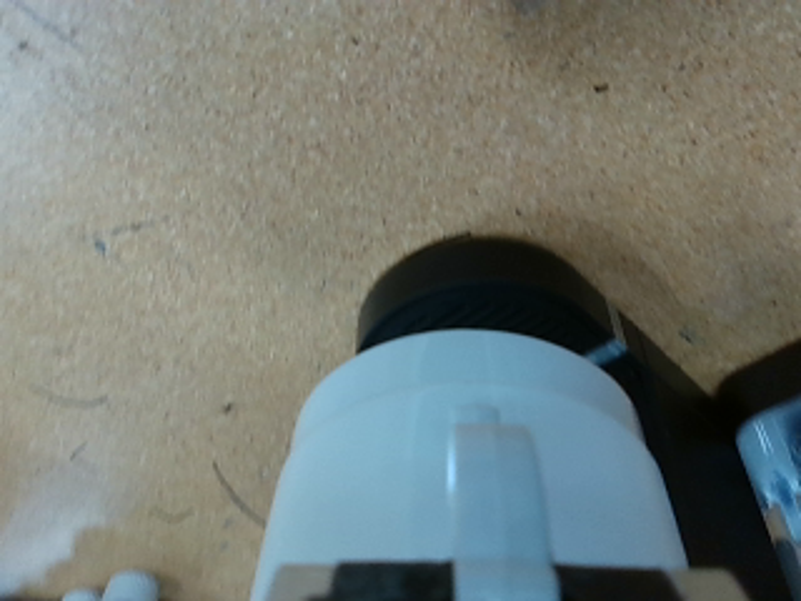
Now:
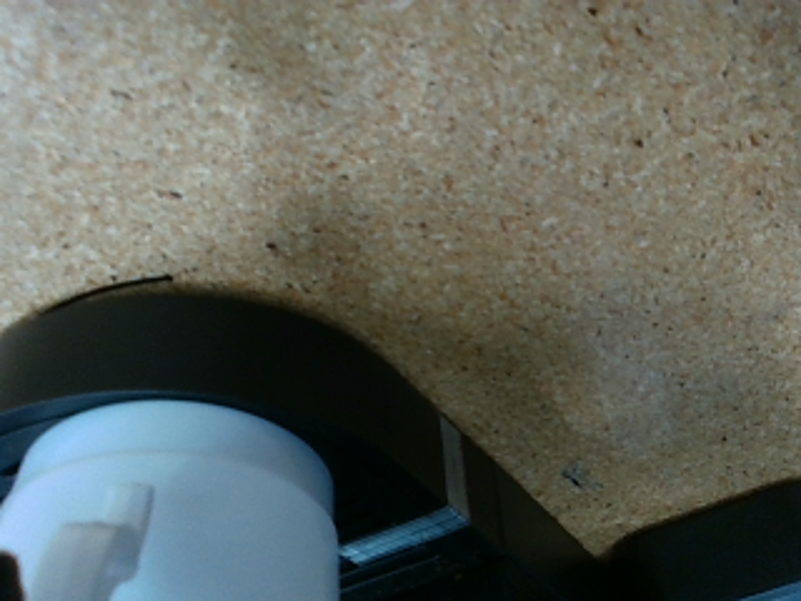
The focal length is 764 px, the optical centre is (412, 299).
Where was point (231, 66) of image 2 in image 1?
[505, 133]
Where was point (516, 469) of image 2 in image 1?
[652, 333]
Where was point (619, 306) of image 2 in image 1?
[698, 226]
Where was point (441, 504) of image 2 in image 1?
[610, 336]
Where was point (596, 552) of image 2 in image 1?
[709, 391]
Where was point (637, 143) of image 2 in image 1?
[693, 143]
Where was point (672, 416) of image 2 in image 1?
[740, 291]
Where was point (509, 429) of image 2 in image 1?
[644, 306]
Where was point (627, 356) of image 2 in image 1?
[707, 255]
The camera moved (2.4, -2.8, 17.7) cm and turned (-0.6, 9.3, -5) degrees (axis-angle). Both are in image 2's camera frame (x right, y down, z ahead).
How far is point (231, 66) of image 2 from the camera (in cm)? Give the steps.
Match in image 1: (505, 133)
Lens distortion: small
Corrected for the turn = (505, 133) rotated by (0.6, -9.3, 5) degrees = (395, 129)
Shift in x = 395 - 231 = 164 px
Pixels from centre = 395 - 412 = -17 px
Depth = (focal length * move right - pixels from centre * move ahead) / shift = (764 * 2.4 - (-17) * 17.7) / 164 = (1833.6 - (-300.9)) / 164 = 2134.5 / 164 = 13.0 cm
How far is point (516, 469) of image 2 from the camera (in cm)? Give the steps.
Match in image 1: (652, 333)
Lens distortion: small
Corrected for the turn = (652, 333) rotated by (0.6, -9.3, 5) degrees = (518, 339)
Shift in y = 339 - 469 = -130 px
Pixels from centre = 339 - 299 = 40 px
Depth = (focal length * move down - pixels from centre * move ahead) / shift = (764 * (-2.8) - 40 * 17.7) / (-130) = (-2139.2 - 708) / (-130) = -2847.2 / (-130) = 21.9 cm
